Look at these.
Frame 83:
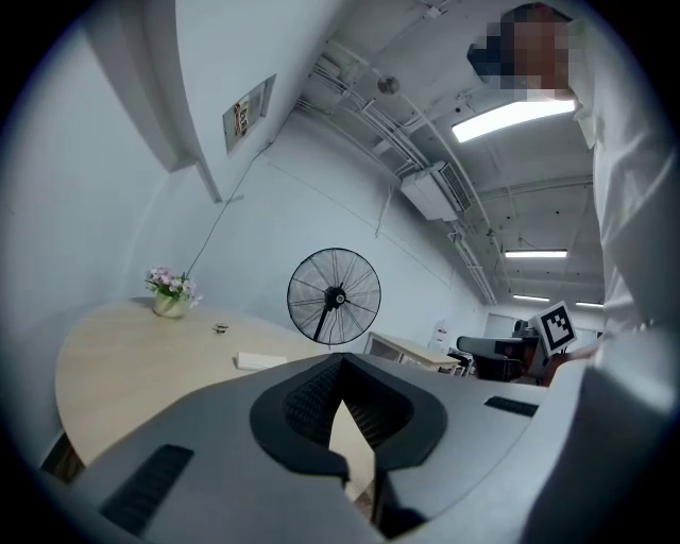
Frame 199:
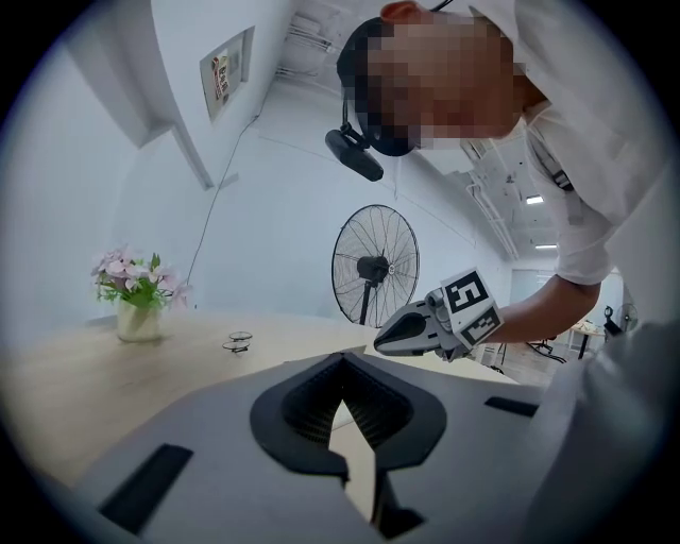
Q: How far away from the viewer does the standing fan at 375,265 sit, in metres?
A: 1.00 m
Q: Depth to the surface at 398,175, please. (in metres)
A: 1.88 m
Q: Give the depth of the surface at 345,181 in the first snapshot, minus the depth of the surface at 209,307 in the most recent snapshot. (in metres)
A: 0.91 m
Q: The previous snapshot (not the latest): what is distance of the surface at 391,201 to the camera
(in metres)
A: 2.33 m
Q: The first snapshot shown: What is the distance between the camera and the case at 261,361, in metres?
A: 0.45 m
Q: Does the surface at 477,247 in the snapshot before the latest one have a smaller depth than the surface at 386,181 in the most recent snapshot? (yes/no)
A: No
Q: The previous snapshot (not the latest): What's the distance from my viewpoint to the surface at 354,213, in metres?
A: 2.03 m
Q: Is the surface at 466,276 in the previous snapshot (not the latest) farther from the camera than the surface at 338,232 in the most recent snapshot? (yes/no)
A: Yes
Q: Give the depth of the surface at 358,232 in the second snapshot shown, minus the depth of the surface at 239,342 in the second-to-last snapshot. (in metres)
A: 0.41 m
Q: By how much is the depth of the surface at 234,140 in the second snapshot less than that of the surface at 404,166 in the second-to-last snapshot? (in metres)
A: 1.08 m
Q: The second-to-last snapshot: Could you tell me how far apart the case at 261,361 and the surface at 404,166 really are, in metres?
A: 2.77 m
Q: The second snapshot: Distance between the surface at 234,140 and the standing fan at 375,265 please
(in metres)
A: 1.57 m
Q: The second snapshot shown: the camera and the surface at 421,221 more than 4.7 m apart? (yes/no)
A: No
